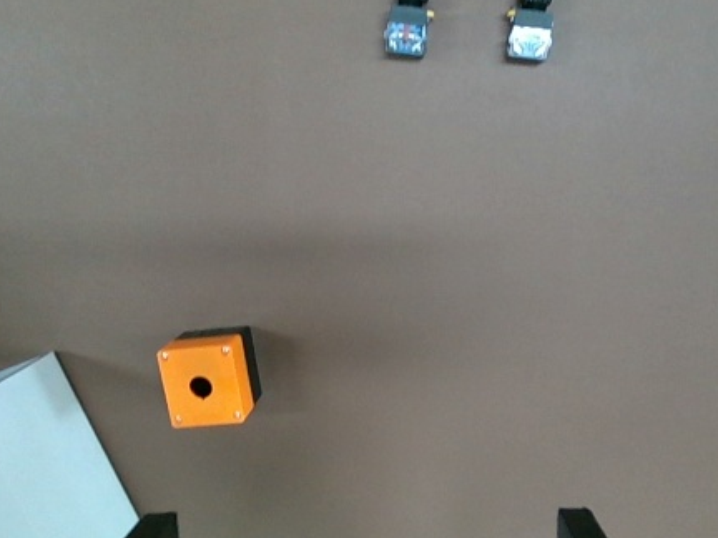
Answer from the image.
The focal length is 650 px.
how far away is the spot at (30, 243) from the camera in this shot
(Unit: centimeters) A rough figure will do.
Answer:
About 67 centimeters
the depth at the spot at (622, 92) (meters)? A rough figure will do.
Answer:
About 0.57 meters
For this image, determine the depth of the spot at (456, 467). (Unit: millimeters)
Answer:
About 663 millimeters
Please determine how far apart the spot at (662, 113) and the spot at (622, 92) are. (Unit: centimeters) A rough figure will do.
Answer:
About 4 centimeters
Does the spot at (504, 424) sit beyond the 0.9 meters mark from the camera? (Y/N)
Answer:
N
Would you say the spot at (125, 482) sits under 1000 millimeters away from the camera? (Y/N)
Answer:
Y
